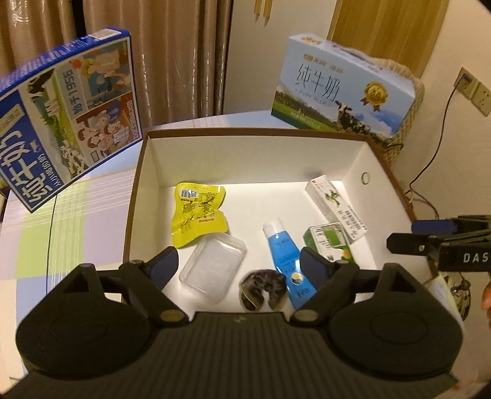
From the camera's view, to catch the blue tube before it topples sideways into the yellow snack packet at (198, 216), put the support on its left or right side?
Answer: left
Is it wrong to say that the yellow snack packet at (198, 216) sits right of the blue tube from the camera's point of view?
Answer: yes
